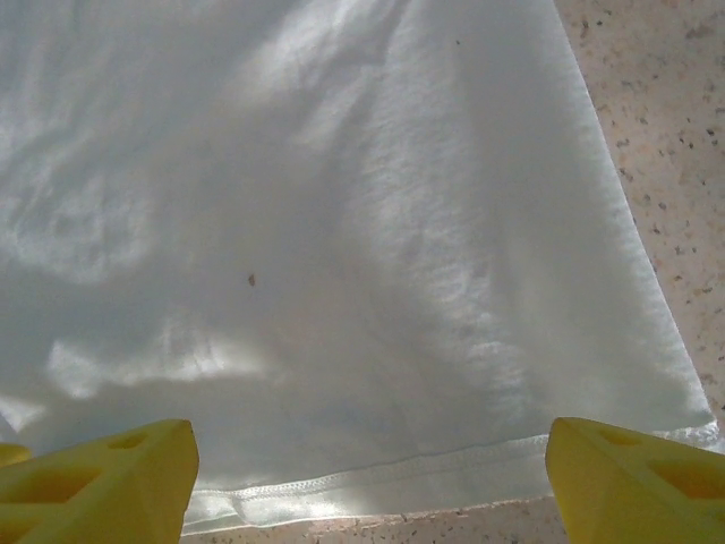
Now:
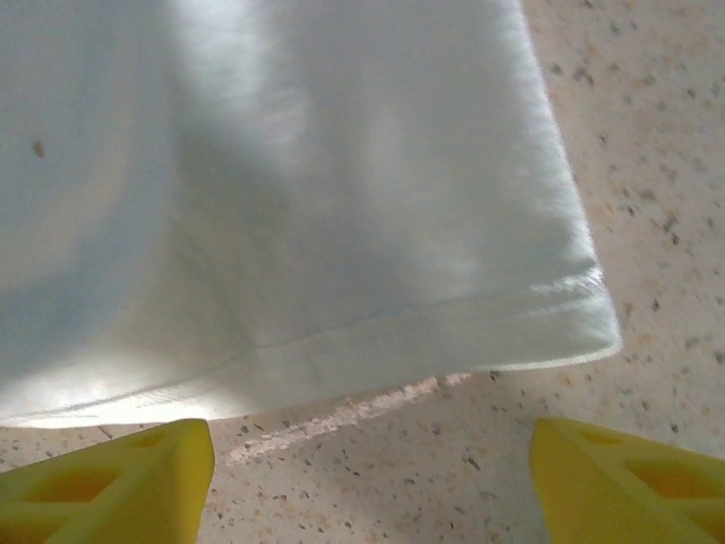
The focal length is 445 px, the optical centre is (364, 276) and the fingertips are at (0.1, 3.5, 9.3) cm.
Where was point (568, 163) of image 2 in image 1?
[679, 338]
